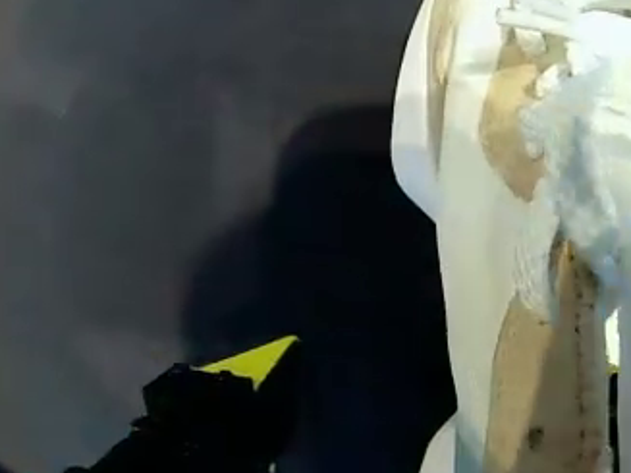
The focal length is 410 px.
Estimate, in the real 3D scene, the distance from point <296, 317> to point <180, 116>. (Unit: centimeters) 9.2
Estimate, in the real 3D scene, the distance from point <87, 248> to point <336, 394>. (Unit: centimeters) 12.3
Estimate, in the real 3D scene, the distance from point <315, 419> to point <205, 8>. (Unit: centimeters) 17.8
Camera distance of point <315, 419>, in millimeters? 152
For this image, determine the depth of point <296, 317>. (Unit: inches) 6.0
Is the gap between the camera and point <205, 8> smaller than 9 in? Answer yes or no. yes
